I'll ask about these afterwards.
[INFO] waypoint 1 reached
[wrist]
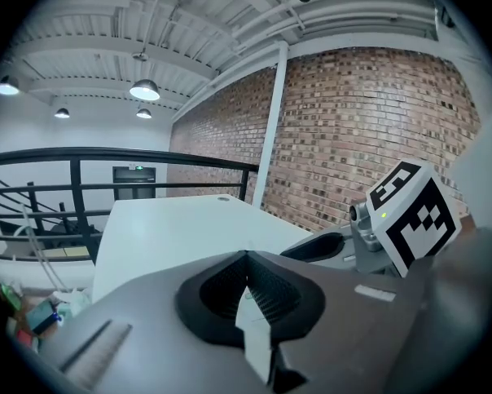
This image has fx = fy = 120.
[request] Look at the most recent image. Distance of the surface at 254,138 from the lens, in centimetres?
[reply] approx. 143 cm
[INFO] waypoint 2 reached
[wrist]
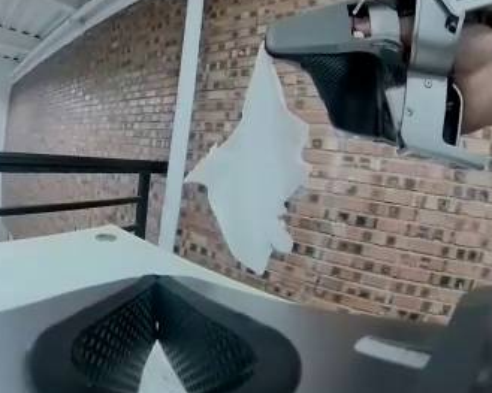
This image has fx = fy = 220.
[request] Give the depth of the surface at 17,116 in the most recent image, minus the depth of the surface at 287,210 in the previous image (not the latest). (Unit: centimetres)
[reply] 152 cm
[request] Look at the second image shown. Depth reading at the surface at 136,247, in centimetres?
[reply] approx. 58 cm
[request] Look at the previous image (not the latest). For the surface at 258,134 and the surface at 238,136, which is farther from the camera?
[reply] the surface at 238,136
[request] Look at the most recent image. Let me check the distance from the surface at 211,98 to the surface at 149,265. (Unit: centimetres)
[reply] approx. 104 cm
